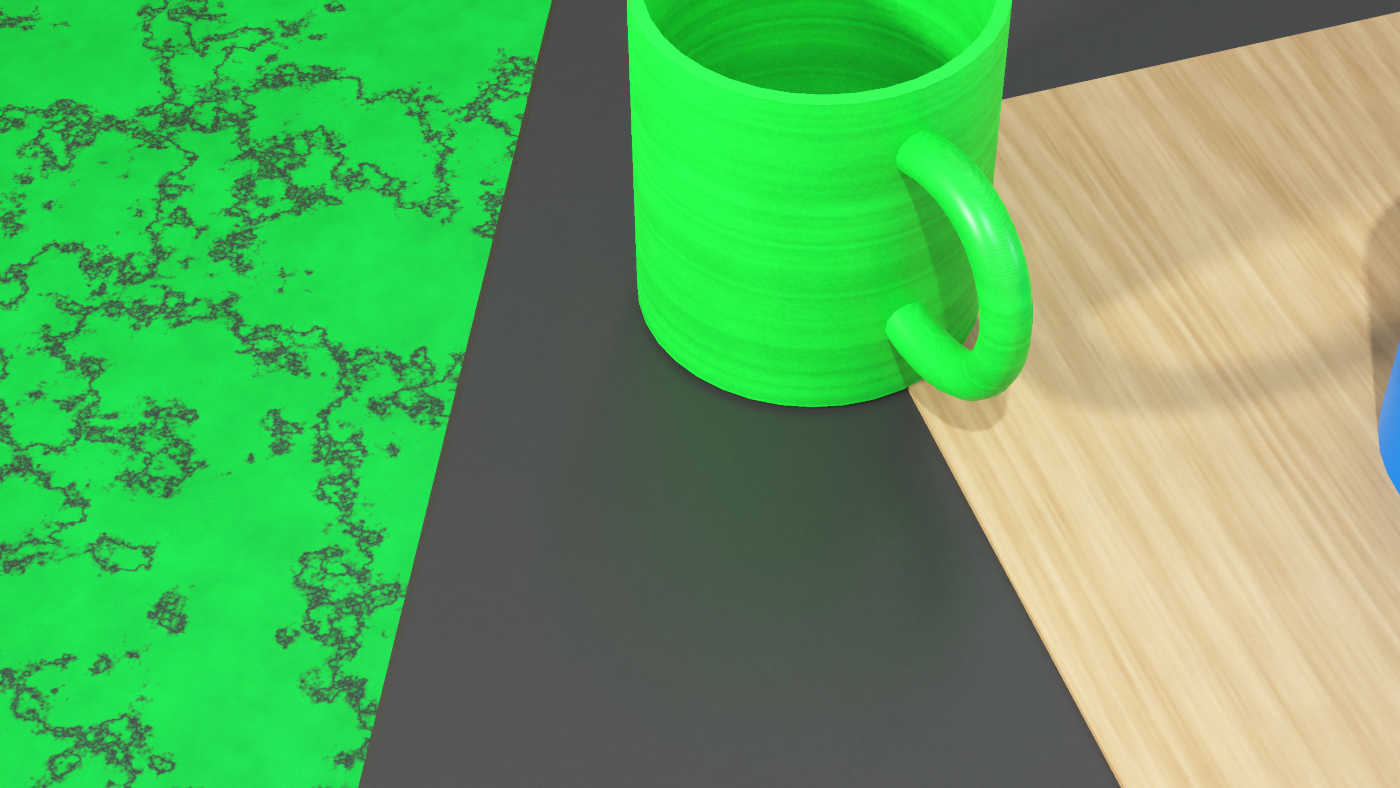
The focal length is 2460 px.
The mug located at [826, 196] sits 466 millimetres from the camera.
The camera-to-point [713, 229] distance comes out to 481 millimetres.
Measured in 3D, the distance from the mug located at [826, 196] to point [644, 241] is 55 millimetres.
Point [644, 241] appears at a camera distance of 508 millimetres.
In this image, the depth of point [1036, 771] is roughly 447 millimetres.
